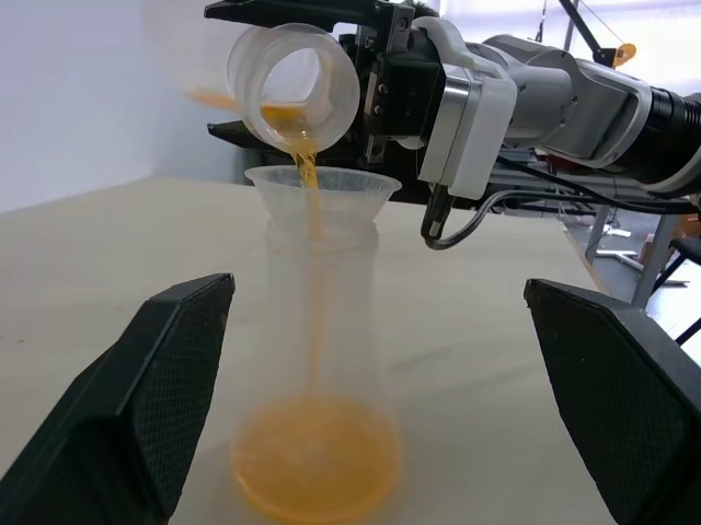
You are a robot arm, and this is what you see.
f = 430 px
I need the actual distance from the point at (570,342) to the orange liquid located at (315,476), not the on-screen one. (in cm) A rough figure will do. Digits only.

17

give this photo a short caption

robot arm pouring orange liquid

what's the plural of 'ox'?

oxen

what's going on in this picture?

a robot arm is tipping a clear container so orange liquid pours into a translucent bottle-like vessel with a wide top, standing on a pale table.

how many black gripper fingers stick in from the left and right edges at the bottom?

two

